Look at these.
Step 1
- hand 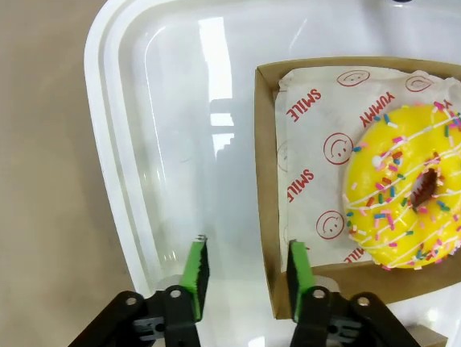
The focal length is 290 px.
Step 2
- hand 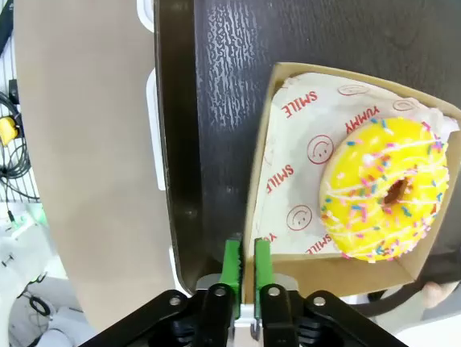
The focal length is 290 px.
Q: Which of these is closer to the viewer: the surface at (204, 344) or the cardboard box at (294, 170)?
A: The surface at (204, 344)
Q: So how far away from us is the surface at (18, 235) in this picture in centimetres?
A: ~52.5 cm
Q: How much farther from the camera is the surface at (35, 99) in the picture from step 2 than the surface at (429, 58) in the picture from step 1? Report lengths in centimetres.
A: 23.3 cm
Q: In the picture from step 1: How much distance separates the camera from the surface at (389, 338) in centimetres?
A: ~7.2 cm
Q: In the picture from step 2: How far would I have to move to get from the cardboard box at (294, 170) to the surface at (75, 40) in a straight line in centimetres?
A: ~36.8 cm
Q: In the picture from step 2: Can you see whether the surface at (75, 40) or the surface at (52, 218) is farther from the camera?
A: The surface at (52, 218)
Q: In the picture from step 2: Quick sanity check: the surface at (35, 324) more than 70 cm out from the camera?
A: Yep
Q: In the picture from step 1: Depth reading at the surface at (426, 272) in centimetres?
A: ~16.2 cm
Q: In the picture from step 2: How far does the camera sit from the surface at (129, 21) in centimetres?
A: ~33.6 cm
